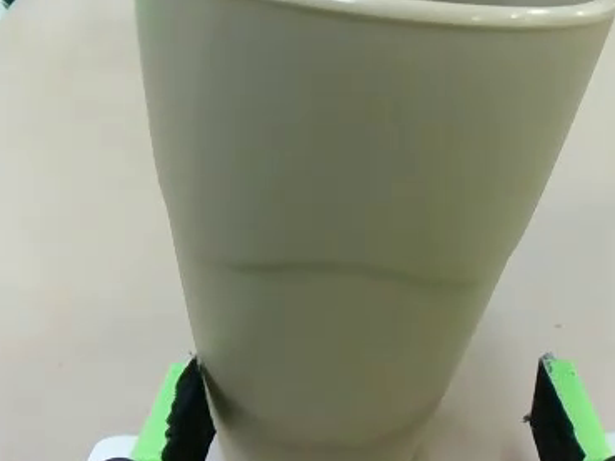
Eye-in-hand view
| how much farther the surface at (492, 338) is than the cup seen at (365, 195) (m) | 0.147 |
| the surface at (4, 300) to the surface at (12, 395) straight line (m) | 0.053 |
